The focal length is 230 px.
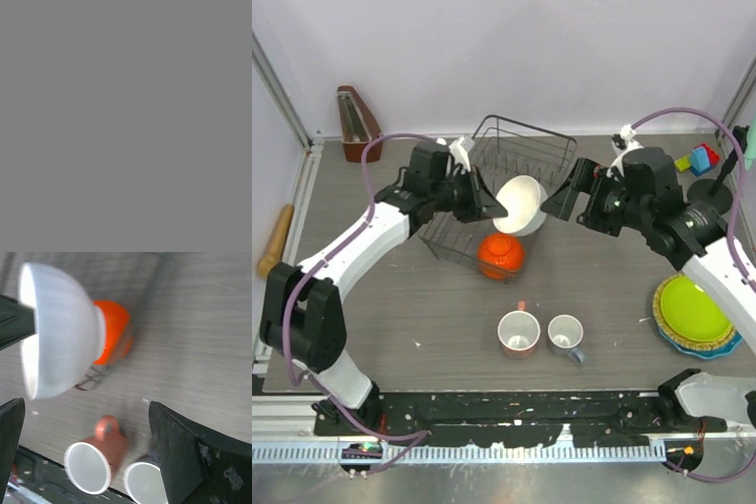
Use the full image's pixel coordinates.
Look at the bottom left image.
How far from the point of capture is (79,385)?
0.456 meters

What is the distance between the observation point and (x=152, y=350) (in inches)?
15.34

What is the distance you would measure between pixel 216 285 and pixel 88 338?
24.0 centimetres

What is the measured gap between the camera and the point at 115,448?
36.4 cm

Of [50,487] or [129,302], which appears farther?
[50,487]

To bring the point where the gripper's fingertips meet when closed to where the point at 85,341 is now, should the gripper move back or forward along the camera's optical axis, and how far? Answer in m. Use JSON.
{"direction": "forward", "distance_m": 0.041}

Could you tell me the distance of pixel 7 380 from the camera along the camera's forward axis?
0.548 metres

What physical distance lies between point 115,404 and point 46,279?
294 mm

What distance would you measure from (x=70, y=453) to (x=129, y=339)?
210 mm

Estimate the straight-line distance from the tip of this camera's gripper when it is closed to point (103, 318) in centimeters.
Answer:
9.9

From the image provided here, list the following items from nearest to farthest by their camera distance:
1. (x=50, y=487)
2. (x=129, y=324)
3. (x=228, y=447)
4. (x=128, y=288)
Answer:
(x=228, y=447), (x=129, y=324), (x=128, y=288), (x=50, y=487)

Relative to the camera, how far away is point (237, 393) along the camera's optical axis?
348 millimetres

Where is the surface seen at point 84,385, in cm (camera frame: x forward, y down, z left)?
(45.1, 1.4, 8.4)

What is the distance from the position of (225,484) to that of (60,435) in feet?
1.527

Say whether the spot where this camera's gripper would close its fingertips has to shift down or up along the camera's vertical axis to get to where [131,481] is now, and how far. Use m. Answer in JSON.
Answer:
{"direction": "down", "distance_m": 0.134}

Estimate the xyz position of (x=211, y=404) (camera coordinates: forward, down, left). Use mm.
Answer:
(363, 40, -126)

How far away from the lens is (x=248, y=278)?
328 millimetres

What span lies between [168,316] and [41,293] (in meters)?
0.252

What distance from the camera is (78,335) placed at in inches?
7.02

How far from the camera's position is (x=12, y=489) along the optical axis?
0.580 metres

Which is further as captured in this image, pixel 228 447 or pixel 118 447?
pixel 118 447

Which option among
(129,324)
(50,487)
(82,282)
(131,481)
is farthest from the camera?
(50,487)

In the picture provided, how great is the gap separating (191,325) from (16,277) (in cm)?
41.0

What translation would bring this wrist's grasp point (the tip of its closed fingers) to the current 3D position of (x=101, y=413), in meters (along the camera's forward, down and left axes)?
(0.296, 0.051, 0.022)

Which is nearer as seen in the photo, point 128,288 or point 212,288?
point 212,288

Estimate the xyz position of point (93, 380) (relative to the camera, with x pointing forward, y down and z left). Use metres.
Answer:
(0.442, 0.005, 0.065)

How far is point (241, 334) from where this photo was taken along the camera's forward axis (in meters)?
0.338
